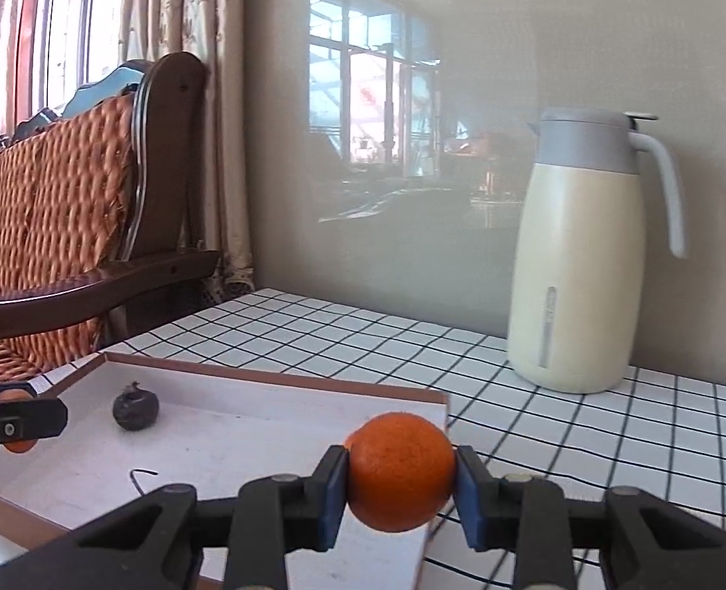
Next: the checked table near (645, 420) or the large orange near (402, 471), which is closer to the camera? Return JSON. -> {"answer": "large orange"}
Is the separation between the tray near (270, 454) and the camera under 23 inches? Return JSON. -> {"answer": true}
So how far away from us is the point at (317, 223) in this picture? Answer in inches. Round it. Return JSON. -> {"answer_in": 31}
